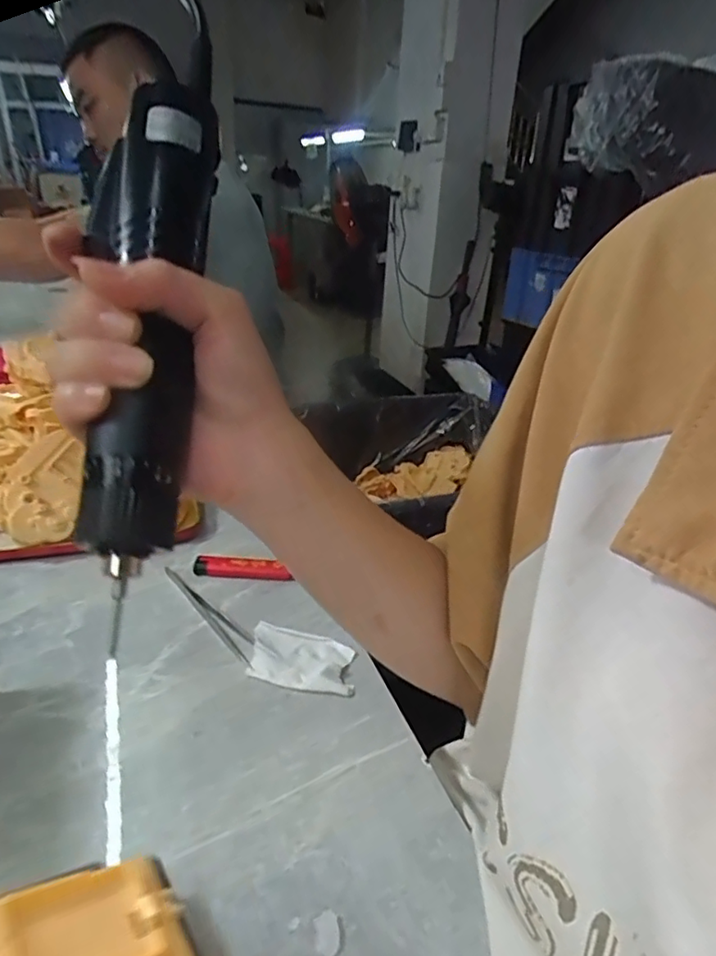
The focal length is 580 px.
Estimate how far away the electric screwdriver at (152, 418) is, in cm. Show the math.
Edge pixels: (168, 80), (110, 657)
True size across the view ≈ 22.7 cm
Apparent size = sqrt((168 - 110)^2 + (657 - 80)^2) = 580 px
Depth = focal length * true size / apparent size = 580 * 22.7 / 580 = 22.7 cm
